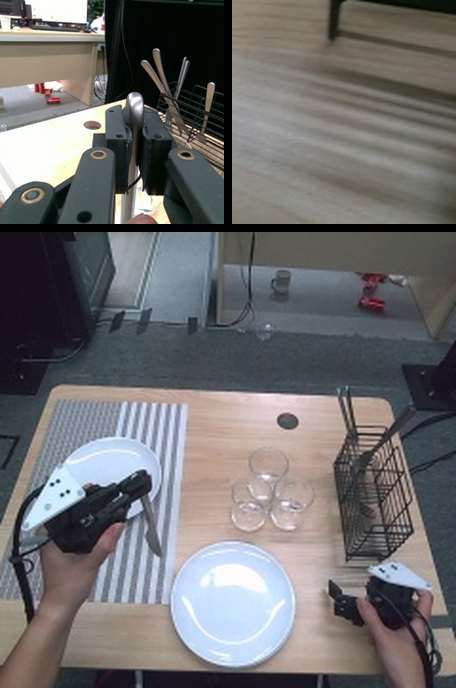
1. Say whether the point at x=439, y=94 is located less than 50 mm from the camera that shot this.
Nope
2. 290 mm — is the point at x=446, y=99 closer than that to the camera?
Yep
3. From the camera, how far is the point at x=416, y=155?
109 mm
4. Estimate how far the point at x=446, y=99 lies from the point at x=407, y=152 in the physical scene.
21 mm
